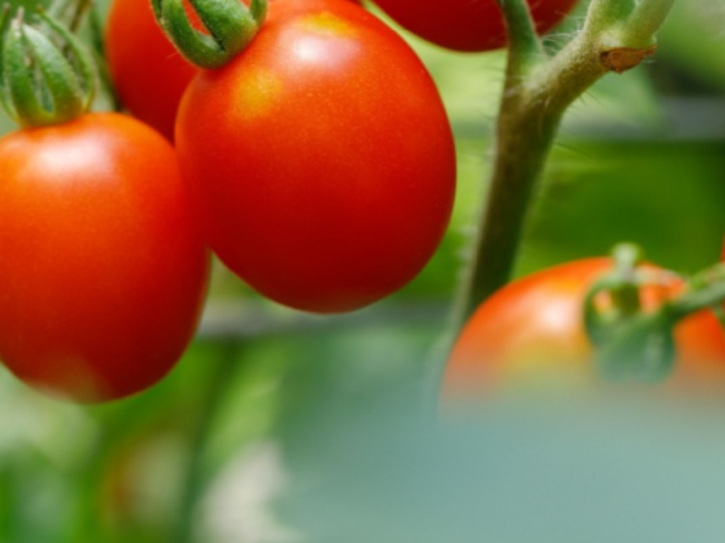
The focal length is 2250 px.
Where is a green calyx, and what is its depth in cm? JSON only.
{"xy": [629, 322], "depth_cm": 21.6}
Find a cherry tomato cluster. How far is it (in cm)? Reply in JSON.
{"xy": [283, 109], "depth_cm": 23.3}
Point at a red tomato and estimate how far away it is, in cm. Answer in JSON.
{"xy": [320, 157], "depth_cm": 23.3}
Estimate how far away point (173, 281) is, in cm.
24.9
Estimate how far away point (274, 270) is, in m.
0.24
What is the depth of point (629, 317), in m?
0.22
